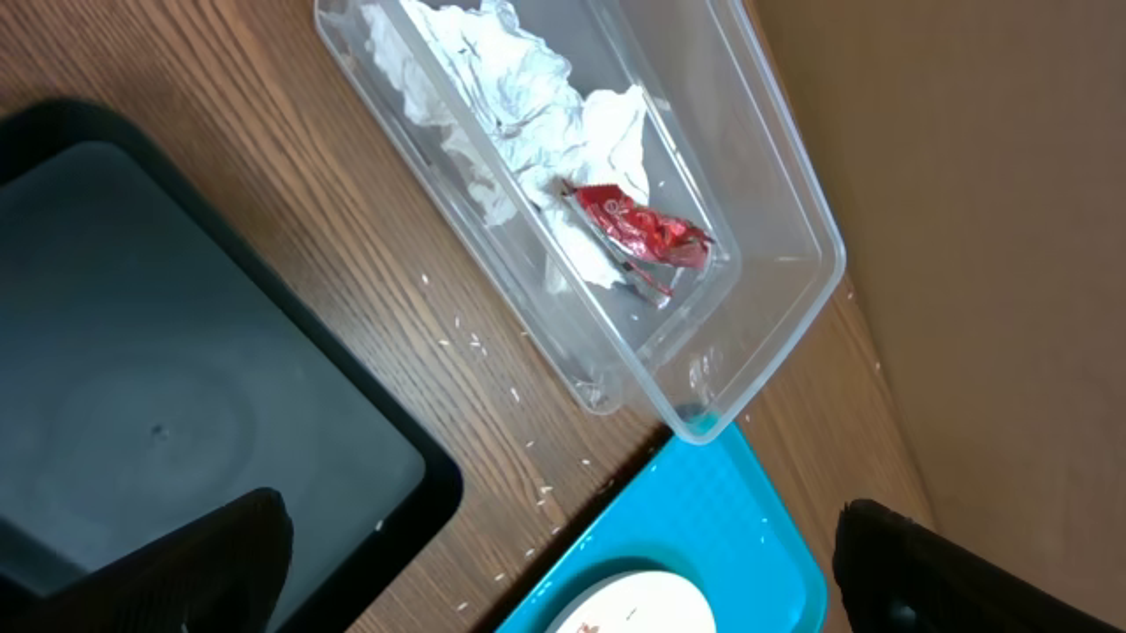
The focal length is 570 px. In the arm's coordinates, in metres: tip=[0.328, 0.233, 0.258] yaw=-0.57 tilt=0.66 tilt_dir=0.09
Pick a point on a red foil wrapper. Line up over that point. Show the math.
Red foil wrapper: at (658, 238)
Spot straight below the gripper: (315, 346)
Error right in the picture ≈ 0.220 m
Error up in the picture ≈ 0.068 m
Picture right, in the arm's axes = (cos(yaw), sin(yaw)) = (cos(-0.57), sin(-0.57)) = (0.842, -0.540)
Picture up, in the arm's axes = (-sin(yaw), cos(yaw)) = (0.540, 0.842)
Move = error right · picture right + error up · picture up = 0.220 · (0.842, -0.540) + 0.068 · (0.540, 0.842) = (0.222, -0.062) m
New position = tip + move = (0.328, 0.233) + (0.222, -0.062) = (0.550, 0.171) m
Distance to move = √(0.222² + (-0.062)²) = 0.230 m
Lined up to begin with (within 0.02 m)? 0.230 ≥ 0.02, so no
